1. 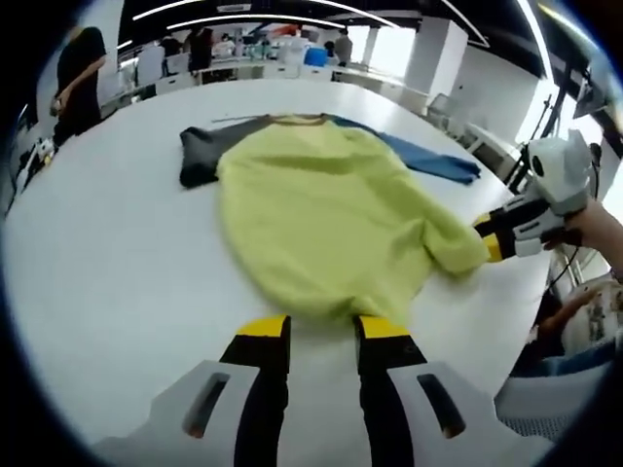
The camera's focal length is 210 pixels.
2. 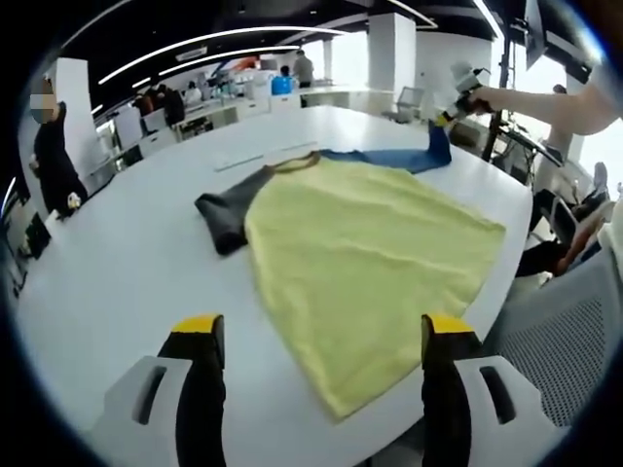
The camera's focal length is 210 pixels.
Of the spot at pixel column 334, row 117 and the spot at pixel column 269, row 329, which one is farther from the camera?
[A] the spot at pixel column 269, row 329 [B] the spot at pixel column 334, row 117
[B] the spot at pixel column 334, row 117
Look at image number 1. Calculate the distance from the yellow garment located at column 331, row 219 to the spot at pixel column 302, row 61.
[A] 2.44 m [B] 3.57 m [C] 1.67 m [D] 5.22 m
[A] 2.44 m
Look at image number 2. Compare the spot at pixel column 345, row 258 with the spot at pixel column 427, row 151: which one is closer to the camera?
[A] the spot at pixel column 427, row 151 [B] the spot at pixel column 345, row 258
[B] the spot at pixel column 345, row 258
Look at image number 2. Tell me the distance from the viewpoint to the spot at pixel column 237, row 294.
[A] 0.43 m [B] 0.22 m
[B] 0.22 m
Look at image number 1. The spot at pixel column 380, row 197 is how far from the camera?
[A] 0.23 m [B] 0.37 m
[A] 0.23 m
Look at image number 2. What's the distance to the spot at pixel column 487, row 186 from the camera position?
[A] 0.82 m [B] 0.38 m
[B] 0.38 m
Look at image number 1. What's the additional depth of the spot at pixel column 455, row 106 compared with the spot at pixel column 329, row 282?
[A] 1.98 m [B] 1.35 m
[A] 1.98 m
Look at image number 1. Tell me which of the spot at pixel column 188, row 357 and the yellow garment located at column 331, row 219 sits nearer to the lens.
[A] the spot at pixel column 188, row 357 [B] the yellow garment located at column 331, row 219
[A] the spot at pixel column 188, row 357
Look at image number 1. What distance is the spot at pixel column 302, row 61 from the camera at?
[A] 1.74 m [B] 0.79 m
[A] 1.74 m
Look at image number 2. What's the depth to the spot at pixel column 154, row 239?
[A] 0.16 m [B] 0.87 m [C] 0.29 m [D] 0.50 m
[C] 0.29 m
